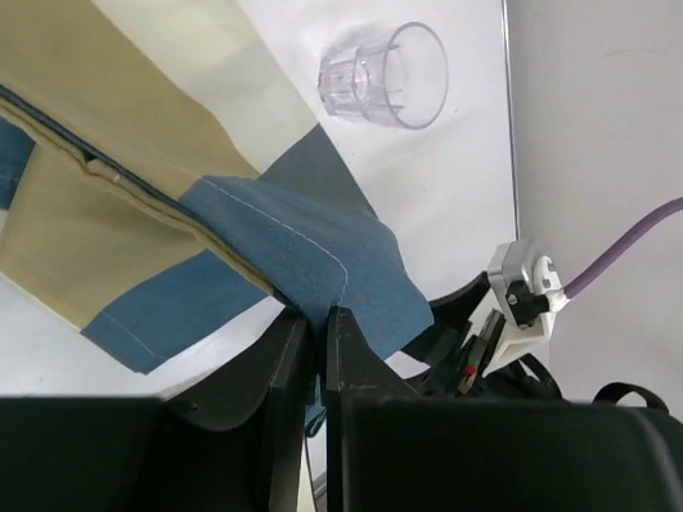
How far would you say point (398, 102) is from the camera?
1.728 ft

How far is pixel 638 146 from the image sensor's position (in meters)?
0.637

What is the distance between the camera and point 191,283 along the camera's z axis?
1.233ft

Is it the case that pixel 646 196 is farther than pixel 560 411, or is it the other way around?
pixel 646 196

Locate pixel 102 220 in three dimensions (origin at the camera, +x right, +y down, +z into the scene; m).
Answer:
(-0.155, -0.023, 0.325)

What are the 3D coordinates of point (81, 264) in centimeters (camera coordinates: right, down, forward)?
(-17.0, 0.6, 32.8)

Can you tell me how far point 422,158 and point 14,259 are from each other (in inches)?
16.16

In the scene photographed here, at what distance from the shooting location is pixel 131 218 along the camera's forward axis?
13.08 inches

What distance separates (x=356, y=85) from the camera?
1.588ft

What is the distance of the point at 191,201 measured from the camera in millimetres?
138

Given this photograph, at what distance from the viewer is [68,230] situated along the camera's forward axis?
317mm

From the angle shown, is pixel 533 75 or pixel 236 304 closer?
pixel 236 304

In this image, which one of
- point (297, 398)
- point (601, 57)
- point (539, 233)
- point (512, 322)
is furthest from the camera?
point (539, 233)

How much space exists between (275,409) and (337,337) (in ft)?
0.129

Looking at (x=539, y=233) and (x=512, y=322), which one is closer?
(x=512, y=322)

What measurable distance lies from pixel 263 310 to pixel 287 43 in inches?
9.14

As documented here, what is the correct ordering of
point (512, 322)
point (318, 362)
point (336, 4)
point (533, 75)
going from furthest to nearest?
point (533, 75)
point (336, 4)
point (512, 322)
point (318, 362)

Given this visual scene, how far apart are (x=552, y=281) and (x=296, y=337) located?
235 millimetres

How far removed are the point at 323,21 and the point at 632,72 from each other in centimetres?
40.2

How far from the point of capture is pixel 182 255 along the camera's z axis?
1.182ft

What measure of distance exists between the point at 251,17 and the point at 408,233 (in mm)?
284

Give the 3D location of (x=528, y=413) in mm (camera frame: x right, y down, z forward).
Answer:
(12, 10, 33)

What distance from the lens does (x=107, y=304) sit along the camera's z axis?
13.69 inches
